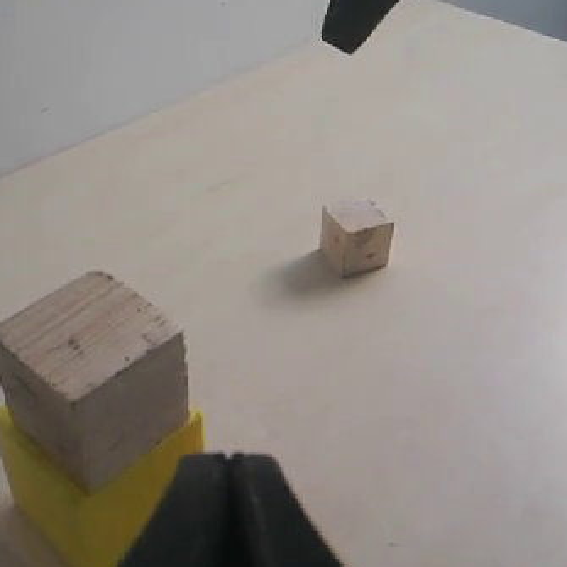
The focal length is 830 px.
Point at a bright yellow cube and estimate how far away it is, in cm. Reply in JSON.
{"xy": [92, 527], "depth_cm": 31.0}
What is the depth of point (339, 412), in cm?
51.7
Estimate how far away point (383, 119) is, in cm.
81.5
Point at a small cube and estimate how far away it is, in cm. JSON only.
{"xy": [356, 229], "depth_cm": 60.5}
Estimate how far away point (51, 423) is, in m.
0.289
